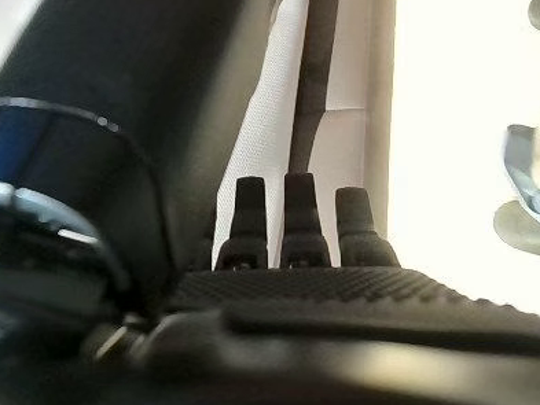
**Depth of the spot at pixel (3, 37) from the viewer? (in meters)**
0.586 meters

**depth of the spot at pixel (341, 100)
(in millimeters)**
515 millimeters

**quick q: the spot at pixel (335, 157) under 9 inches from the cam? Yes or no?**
No

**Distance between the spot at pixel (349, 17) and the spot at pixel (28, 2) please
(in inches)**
17.8 inches

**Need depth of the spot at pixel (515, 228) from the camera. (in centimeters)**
61.6 centimeters

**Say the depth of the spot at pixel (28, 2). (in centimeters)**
55.7 centimeters

